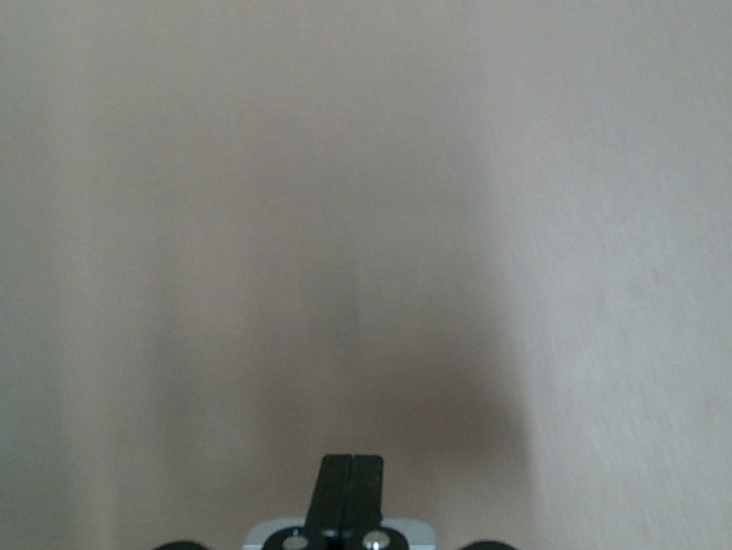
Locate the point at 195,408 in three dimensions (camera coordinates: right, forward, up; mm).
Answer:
(-50, 190, -39)

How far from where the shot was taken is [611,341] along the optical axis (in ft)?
0.562

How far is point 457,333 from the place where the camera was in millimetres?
178

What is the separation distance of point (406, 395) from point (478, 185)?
0.063 m

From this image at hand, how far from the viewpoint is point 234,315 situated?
18.9 cm

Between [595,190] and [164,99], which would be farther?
[164,99]

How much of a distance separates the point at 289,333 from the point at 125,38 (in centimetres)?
10.6

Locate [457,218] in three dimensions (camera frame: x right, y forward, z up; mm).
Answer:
(26, 180, 16)

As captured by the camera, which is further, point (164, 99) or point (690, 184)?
point (164, 99)

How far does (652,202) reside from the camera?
17.1 centimetres

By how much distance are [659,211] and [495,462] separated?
0.270ft

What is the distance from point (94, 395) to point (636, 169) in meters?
0.171

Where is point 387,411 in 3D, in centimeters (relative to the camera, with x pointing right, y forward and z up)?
(0.6, 18.0, -3.8)

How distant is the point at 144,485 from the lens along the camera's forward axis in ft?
0.626

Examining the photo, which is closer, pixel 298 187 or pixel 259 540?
pixel 259 540

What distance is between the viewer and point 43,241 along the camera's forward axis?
0.656ft

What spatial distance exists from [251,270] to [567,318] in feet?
0.300

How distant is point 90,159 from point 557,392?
0.512 feet

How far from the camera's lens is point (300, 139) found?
0.617 feet

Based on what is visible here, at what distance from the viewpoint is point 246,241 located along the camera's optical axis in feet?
0.621

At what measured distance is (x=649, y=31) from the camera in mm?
173
